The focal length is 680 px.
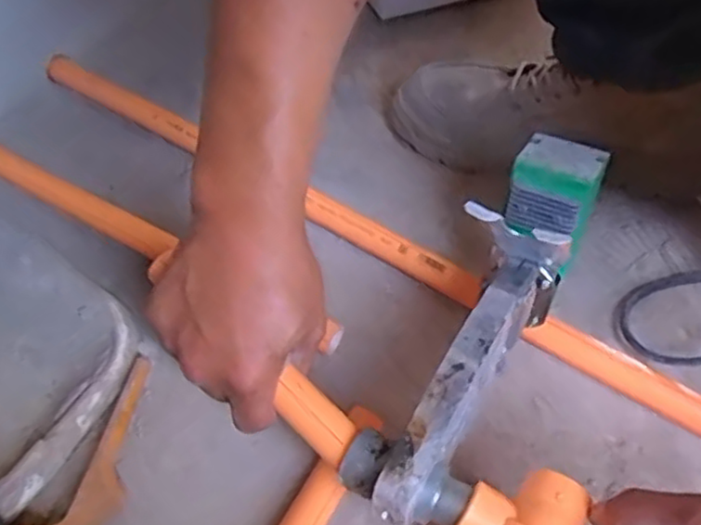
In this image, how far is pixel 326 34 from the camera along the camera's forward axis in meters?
0.345

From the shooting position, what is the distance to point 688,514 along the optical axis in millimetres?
296

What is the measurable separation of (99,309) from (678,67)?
468 millimetres

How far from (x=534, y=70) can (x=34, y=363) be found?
476 millimetres

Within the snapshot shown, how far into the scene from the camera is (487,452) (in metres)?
0.477

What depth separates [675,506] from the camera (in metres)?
0.303

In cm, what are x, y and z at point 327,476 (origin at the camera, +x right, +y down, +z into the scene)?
(-1.5, 14.0, 44.4)

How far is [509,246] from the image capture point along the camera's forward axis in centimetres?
45.9

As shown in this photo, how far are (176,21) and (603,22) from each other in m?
0.470

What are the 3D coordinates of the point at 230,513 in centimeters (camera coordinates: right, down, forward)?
(-8.0, 16.8, 45.1)

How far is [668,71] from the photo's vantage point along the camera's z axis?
1.674 ft

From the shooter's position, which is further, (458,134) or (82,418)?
(458,134)

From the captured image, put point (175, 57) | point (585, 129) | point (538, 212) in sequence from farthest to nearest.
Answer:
point (175, 57)
point (585, 129)
point (538, 212)

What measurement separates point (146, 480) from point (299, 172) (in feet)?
0.804

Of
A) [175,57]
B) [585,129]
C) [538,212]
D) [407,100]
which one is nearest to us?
[538,212]

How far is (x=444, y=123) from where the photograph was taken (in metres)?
0.604

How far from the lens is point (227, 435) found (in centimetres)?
48.2

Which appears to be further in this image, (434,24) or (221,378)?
(434,24)

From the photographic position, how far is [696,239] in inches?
23.02

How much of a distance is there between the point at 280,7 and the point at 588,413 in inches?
13.68

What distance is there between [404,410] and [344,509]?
7.8 cm

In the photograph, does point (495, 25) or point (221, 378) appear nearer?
point (221, 378)

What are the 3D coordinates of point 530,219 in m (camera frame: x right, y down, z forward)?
(0.118, -0.028, 0.453)
